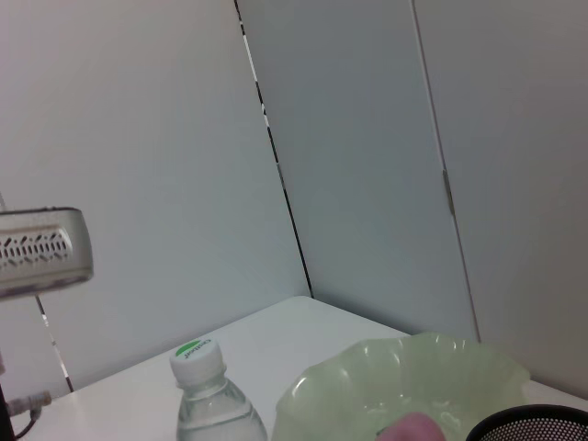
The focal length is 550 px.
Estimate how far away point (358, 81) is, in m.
0.649
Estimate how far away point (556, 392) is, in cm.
51.7
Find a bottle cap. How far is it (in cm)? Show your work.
Pixel: (197, 362)
Opposite edges: (173, 370), (221, 354)
Size in pixels = sqrt((221 - 173)**2 + (370 - 354)**2) = 51 px
Actual size ~ 3.0 cm
Distance from the camera = focal length * actual size / size in pixels = 550 * 3.0 / 51 = 32.4 cm
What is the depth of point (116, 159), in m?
0.809
